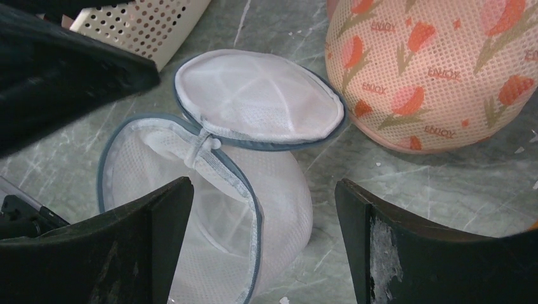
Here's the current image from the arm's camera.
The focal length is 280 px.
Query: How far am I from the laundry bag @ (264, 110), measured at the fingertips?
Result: 3.4 inches.
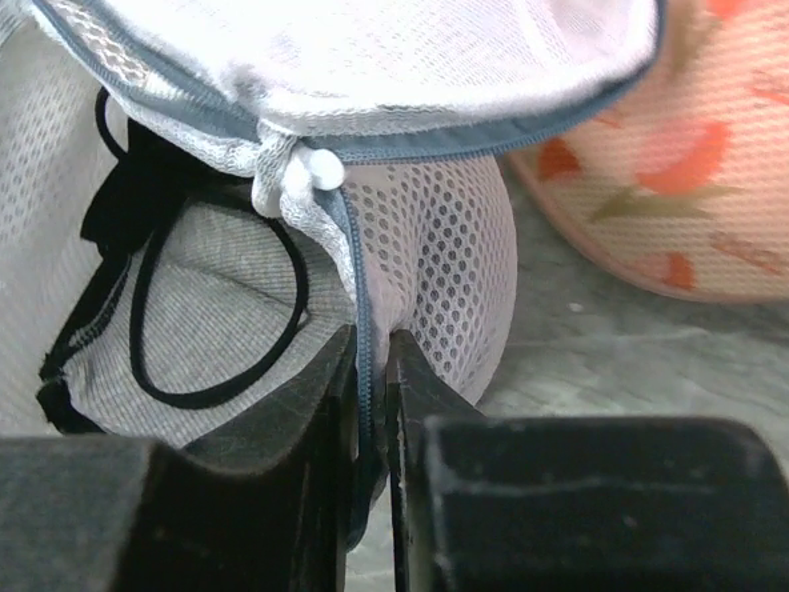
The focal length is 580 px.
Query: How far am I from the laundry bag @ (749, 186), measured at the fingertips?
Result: 4.7 inches.
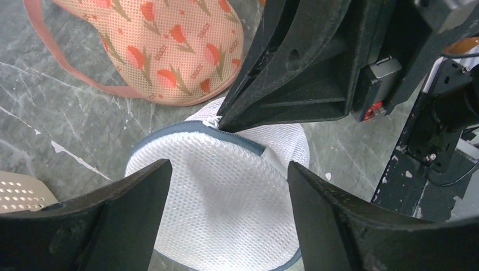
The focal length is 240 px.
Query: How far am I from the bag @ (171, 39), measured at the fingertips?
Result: 9.5 inches.
